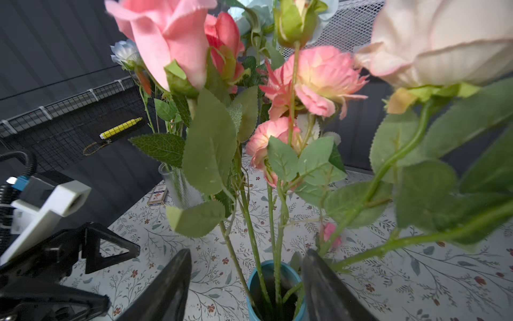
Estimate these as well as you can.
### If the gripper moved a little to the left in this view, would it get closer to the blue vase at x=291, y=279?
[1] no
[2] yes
1

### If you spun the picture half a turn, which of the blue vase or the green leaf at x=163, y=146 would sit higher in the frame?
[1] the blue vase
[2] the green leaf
1

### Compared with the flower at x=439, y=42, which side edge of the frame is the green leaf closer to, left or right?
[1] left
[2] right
1

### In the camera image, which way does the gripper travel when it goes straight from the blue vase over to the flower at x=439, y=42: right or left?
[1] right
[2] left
1

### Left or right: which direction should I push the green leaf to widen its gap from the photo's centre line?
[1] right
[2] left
2

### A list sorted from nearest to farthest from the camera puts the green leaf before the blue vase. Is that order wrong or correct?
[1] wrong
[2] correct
2

